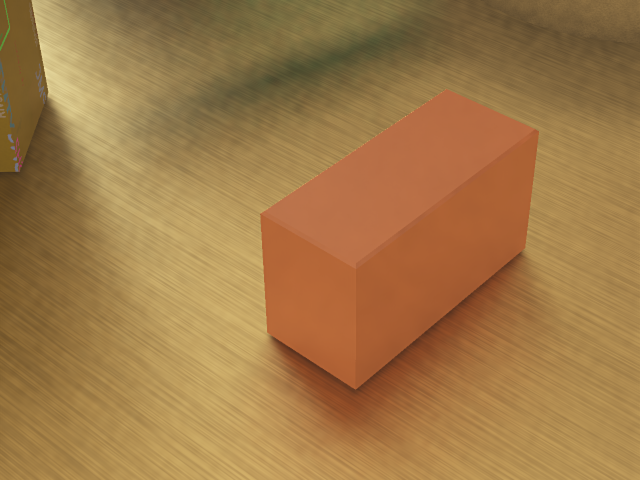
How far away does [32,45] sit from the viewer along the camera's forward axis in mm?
497

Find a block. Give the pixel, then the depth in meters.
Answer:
(396, 234), 0.366 meters

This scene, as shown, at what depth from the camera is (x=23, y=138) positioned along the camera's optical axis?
1.590ft

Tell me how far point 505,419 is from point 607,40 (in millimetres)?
234

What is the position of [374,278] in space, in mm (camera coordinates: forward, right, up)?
(366, 16, -11)

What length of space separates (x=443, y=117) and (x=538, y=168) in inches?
3.12

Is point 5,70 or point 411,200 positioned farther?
point 5,70

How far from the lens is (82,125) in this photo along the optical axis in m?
0.505

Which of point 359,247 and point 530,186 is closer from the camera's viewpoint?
point 359,247

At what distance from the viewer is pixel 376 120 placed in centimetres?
50.4

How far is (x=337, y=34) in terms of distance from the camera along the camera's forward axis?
1.828 feet

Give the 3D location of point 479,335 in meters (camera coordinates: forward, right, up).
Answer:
(0.407, 0.053, -0.032)

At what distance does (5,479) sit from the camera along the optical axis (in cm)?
36.4

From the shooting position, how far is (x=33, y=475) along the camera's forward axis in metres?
0.365

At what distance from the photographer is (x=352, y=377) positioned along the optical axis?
15.19 inches

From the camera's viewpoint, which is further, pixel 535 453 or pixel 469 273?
pixel 469 273

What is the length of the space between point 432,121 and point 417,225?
53 millimetres

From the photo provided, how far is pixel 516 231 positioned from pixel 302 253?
9.3 cm
